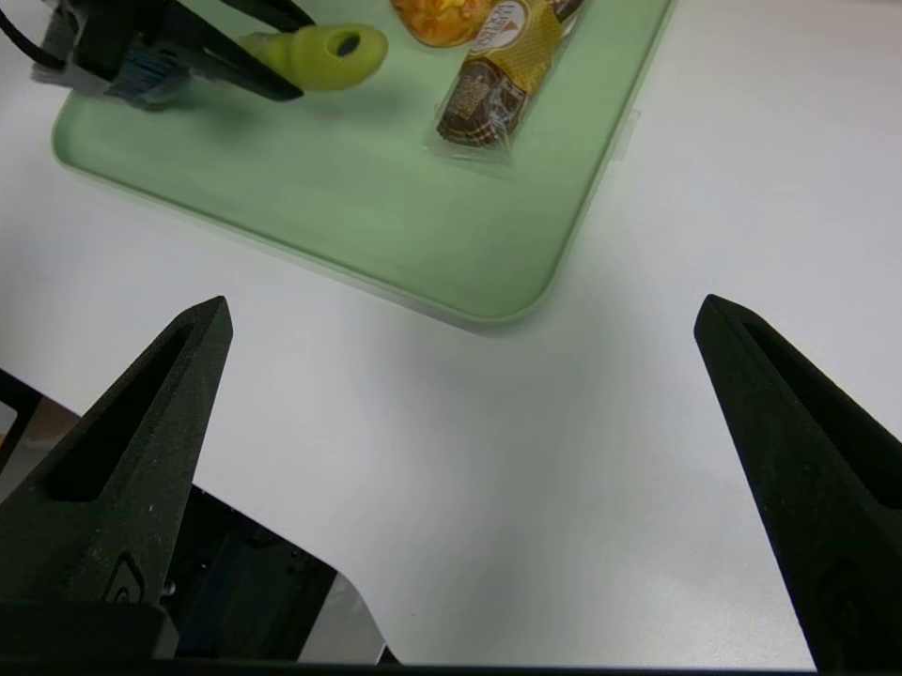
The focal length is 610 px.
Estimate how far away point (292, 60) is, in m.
0.309
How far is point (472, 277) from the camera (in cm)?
32.4
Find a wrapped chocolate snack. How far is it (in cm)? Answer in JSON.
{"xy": [498, 75], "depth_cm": 31.6}
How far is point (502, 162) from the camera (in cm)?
33.5
